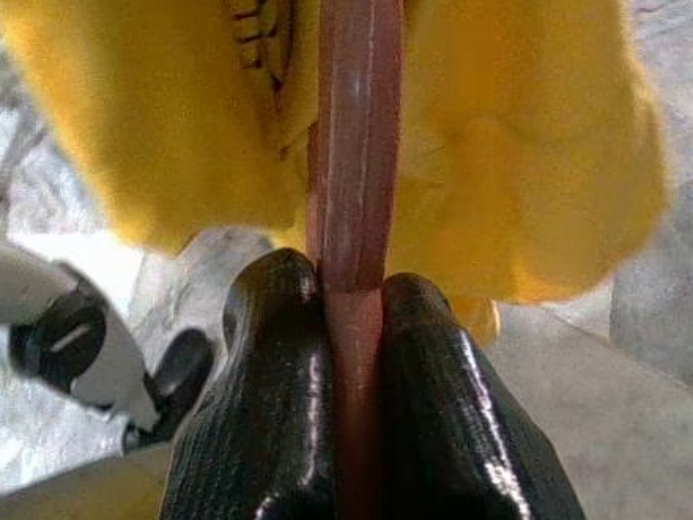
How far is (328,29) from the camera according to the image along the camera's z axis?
84 mm

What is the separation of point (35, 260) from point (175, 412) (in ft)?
1.187

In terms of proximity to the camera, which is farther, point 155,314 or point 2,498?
point 155,314

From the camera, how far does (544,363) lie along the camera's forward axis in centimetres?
78.7

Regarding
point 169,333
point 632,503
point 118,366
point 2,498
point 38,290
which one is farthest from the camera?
point 169,333

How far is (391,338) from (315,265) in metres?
0.017

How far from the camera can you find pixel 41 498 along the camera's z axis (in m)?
0.230

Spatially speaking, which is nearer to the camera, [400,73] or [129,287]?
[400,73]

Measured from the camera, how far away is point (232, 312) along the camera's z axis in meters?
0.082

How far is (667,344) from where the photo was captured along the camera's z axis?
2.555ft

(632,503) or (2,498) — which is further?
(632,503)

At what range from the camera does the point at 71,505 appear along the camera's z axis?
9.08 inches

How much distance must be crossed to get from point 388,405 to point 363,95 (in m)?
0.039

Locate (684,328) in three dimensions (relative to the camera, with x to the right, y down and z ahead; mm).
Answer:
(396, 82, 783)

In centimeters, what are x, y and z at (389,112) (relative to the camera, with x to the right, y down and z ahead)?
(0.5, -1.9, 8.5)

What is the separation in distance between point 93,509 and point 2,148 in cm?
91.3

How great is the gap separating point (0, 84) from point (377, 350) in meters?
1.146

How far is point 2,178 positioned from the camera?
0.962 meters

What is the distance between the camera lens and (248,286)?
0.083m

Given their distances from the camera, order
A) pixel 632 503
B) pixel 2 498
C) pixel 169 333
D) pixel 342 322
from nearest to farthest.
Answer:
pixel 342 322 < pixel 2 498 < pixel 632 503 < pixel 169 333

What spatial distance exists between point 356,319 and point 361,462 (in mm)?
19

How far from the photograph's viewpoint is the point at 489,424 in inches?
2.48

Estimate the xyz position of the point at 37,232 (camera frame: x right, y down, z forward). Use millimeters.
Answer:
(-462, -41, 921)
